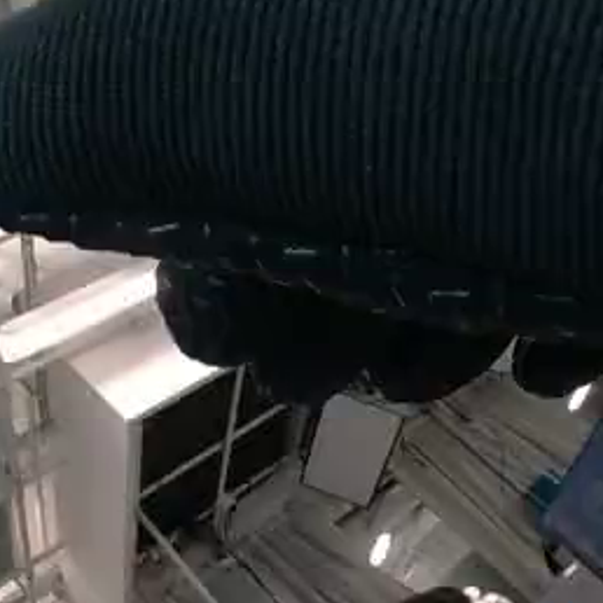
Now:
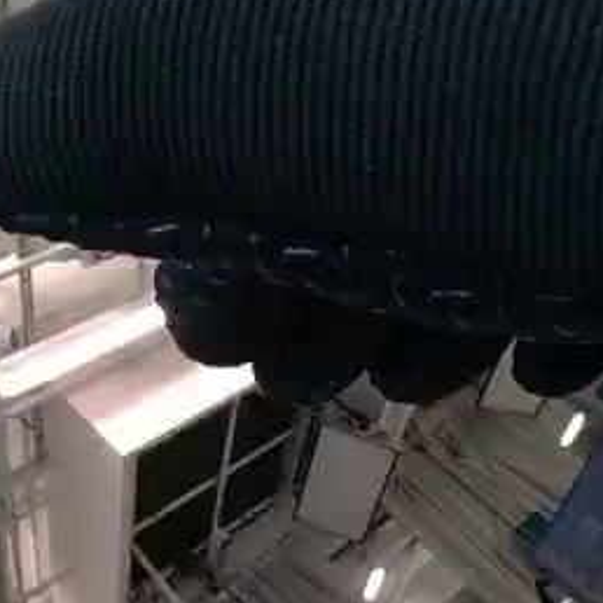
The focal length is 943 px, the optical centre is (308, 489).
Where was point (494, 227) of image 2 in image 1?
on the gripper
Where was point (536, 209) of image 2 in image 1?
on the gripper
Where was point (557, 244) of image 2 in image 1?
on the gripper
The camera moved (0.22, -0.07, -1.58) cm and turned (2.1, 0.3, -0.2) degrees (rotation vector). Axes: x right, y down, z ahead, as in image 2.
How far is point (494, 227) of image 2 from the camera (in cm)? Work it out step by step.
In image 1: it moves with the camera, so can't triangulate
Depth by eye: about 6.6 cm
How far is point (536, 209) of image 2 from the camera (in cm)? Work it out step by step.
In image 1: it moves with the camera, so can't triangulate
Depth by eye: about 6.4 cm
